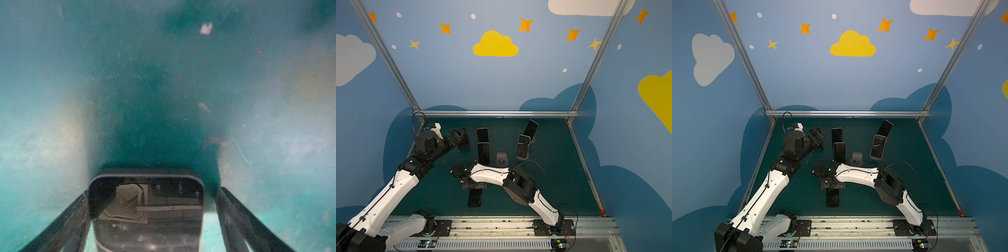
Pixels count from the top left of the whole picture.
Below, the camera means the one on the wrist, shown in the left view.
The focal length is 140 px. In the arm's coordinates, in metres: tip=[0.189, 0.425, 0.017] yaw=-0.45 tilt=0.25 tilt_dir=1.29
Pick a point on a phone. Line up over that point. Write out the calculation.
Phone: pixel (146, 209)
Where the gripper would land: (150, 197)
Offset right in the picture ≈ -0.002 m
Offset up in the picture ≈ -0.003 m
Picture right, in the arm's axes = (cos(yaw), sin(yaw)) = (cos(-0.45), sin(-0.45)) = (0.900, -0.435)
Picture up, in the arm's axes = (-sin(yaw), cos(yaw)) = (0.435, 0.900)
Move = offset right × picture right + offset up × picture up = -0.002 × (0.900, -0.435) + (-0.003) × (0.435, 0.900) = (-0.003, -0.002) m
Goal = tip + move = (0.189, 0.425) + (-0.003, -0.002) = (0.186, 0.423) m
Length of the move = √((-0.003)² + (-0.002)²) = 0.004 m
Lined up already (within 0.02 m)? 0.004 < 0.02, so yes
